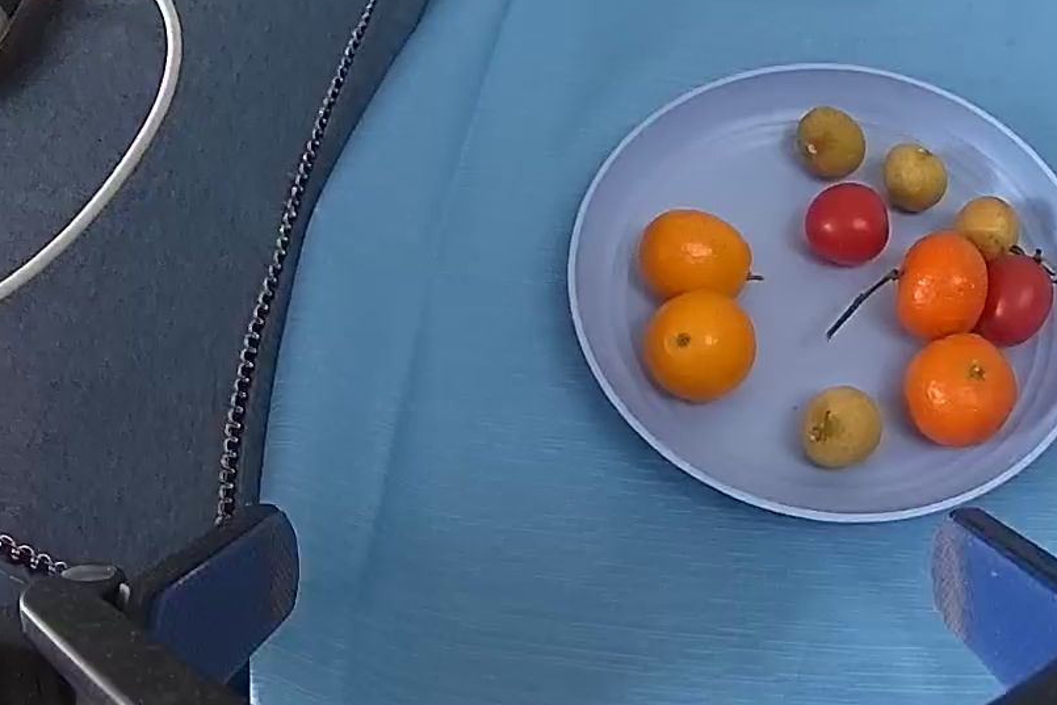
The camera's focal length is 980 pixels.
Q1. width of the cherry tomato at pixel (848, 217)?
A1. Around 1.2 in.

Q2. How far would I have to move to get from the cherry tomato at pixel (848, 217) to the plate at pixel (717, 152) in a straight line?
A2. Around 2.5 in.

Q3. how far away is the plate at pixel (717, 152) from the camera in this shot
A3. Around 15.1 in.

